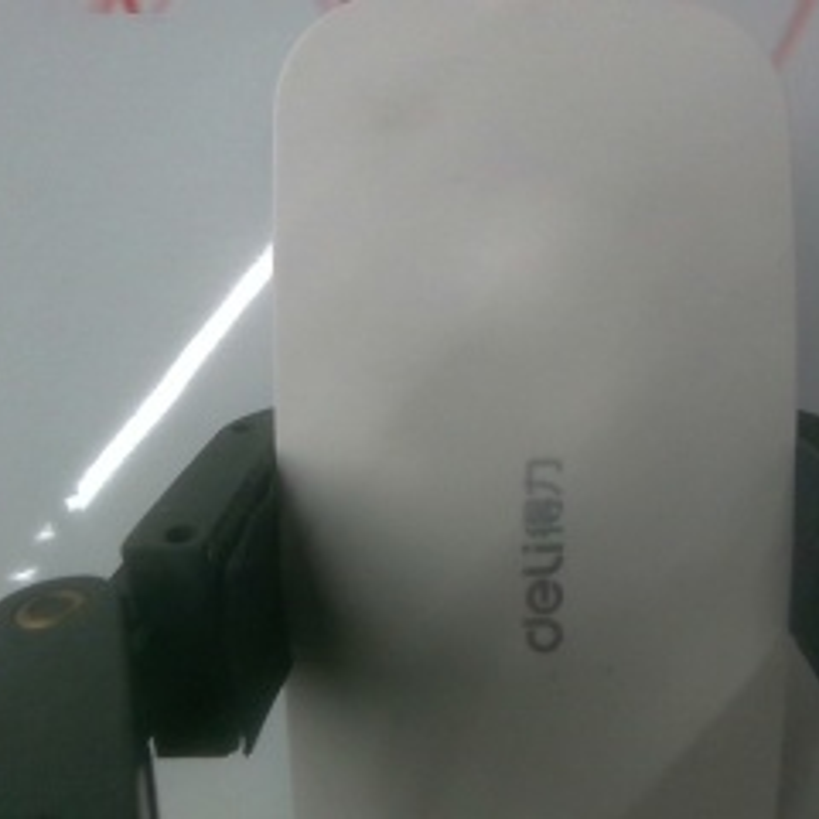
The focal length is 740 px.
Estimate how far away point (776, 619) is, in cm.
8.9
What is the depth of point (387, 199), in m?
0.087
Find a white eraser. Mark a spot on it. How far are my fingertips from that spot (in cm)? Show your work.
Where the fingertips would meet: at (520, 459), depth ≈ 11.4 cm
White eraser: at (530, 424), depth ≈ 8.7 cm
Ahead = object depth - fingertip depth = 8.7 - 11.4 = -2.7 cm
Right of the fingertips ≈ -0.1 cm
Down from the fingertips ≈ -0.6 cm
Distance = √(ahead² + right² + down²) = √((-2.7)² + (-0.1)² + (-0.6)²) = 2.8 cm
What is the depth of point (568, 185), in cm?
8.7
